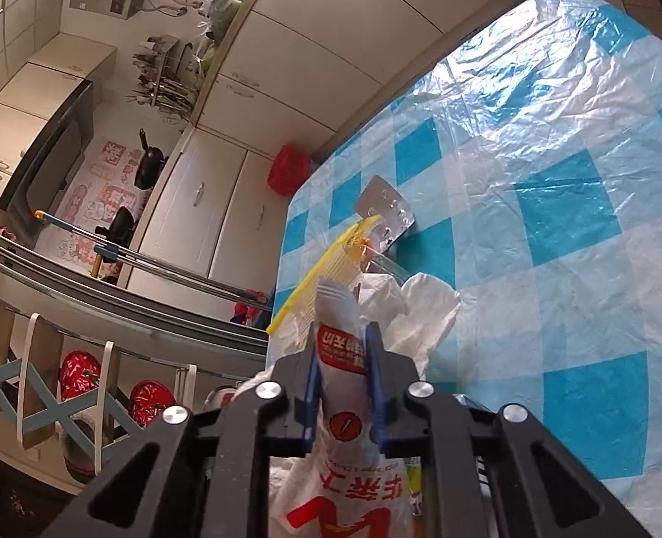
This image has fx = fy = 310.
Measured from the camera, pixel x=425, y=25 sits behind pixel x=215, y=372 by 6.5 inches.
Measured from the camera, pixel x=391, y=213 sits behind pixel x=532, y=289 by 4.5 inches.
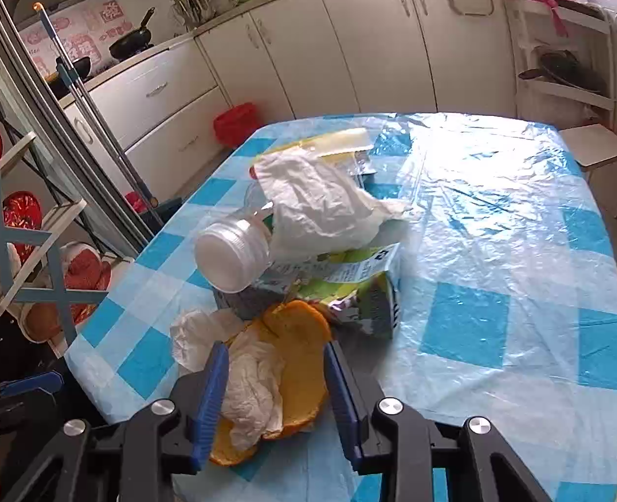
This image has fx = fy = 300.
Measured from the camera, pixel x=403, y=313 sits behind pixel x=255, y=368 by 1.7 inches.
